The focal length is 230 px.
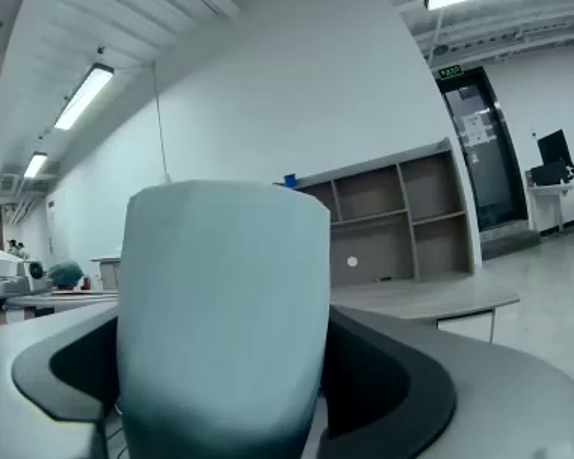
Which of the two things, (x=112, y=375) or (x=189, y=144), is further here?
(x=189, y=144)

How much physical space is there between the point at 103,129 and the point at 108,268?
1.889 metres

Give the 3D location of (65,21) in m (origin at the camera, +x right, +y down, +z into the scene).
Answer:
(-1.550, -1.554, 0.743)

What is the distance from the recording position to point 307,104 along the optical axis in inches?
48.43

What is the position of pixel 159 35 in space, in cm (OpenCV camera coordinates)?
(-101.5, -169.2, 133.9)

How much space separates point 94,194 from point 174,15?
7.539 ft

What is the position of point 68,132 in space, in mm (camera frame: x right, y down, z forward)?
(-2959, -1312, 2034)

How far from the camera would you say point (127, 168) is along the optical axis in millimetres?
1867

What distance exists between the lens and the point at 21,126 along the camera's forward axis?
1.439 metres

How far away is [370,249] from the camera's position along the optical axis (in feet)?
3.971

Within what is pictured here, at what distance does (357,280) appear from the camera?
49.33 inches

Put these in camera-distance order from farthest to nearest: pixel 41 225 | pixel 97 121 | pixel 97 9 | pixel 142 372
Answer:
pixel 41 225 → pixel 97 121 → pixel 97 9 → pixel 142 372

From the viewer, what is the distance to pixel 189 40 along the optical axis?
1432 mm

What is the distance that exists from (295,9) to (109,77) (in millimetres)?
1531

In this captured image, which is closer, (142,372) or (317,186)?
(142,372)

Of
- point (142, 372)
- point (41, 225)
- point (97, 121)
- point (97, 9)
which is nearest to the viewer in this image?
point (142, 372)

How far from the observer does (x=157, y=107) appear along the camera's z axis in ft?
5.362

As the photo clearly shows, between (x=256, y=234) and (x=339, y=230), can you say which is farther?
(x=339, y=230)

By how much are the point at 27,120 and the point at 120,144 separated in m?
1.449

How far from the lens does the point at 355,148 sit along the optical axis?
118.3 centimetres

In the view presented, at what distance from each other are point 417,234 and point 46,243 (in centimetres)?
601.3

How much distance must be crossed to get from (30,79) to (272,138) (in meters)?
2.456

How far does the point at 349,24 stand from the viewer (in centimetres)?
106.0
